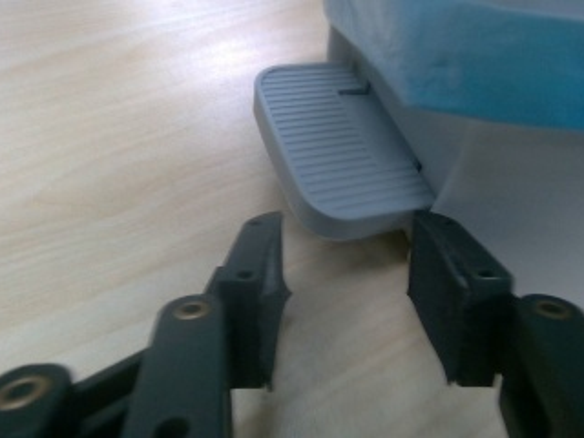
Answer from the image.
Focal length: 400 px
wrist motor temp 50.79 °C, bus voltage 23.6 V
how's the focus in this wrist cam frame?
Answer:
Soft, slightly blurry
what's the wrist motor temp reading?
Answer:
50.79 °C
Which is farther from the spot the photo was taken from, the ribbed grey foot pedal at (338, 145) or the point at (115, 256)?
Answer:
point at (115, 256)
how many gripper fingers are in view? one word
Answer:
Two
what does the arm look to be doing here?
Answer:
Reaching towards the ribbed grey pedal
